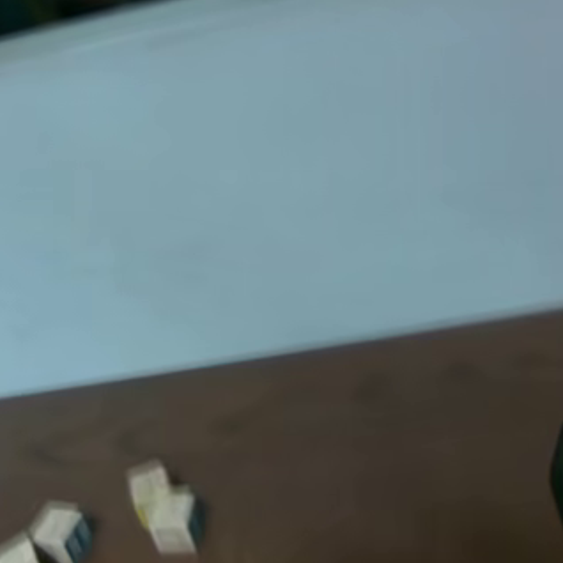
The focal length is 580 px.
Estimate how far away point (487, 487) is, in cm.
43.2
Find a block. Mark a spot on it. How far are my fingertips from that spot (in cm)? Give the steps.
Where the fingertips would meet: pixel (255, 470), depth ≈ 9.5 cm
Block: pixel (59, 528), depth ≈ 44.0 cm
Forward = object depth - fingertip depth = 44.0 - 9.5 = 34.5 cm
Right of the fingertips ≈ -15.2 cm
Down from the fingertips ≈ 17.2 cm
Total distance = √(forward² + right² + down²) = √(34.5² + (-15.2)² + 17.2²) = 41.4 cm
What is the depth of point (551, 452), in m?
0.449
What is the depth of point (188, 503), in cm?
43.6
